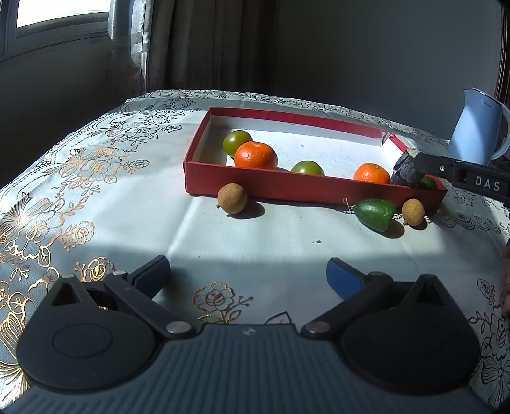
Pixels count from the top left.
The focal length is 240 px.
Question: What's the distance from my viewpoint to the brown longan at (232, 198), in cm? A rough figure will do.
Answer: 19 cm

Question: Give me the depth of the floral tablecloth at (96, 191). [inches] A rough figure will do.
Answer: 8 in

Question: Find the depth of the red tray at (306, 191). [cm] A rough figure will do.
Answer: 21 cm

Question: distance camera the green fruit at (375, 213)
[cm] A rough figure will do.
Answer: 19 cm

